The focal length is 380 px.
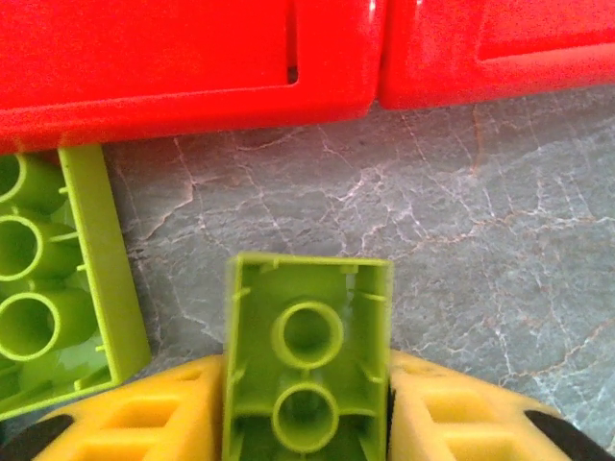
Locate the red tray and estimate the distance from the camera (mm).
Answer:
(192, 58), 62 mm

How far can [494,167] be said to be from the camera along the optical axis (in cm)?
10.4

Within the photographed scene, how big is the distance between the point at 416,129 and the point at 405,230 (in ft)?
0.093

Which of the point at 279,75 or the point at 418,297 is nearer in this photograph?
the point at 279,75

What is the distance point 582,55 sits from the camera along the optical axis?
0.225ft

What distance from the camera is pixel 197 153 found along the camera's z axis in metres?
0.100

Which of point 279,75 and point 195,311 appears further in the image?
point 195,311

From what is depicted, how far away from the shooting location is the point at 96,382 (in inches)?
2.86

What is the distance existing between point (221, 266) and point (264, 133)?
3.7 centimetres

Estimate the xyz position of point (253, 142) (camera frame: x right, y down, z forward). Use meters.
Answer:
(-0.013, -0.024, 0.101)

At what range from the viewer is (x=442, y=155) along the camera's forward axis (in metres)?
0.104

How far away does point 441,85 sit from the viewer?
69mm

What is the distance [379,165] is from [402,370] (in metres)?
0.052

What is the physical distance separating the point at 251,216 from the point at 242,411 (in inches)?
1.84

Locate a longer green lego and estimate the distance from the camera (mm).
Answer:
(58, 279), 83 mm

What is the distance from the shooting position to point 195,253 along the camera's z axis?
9.7 centimetres

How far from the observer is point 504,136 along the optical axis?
105 mm

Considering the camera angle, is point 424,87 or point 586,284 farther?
point 586,284

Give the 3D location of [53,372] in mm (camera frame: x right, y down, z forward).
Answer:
(-55, 31, 82)

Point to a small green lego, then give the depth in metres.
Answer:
(307, 355), 0.078 metres
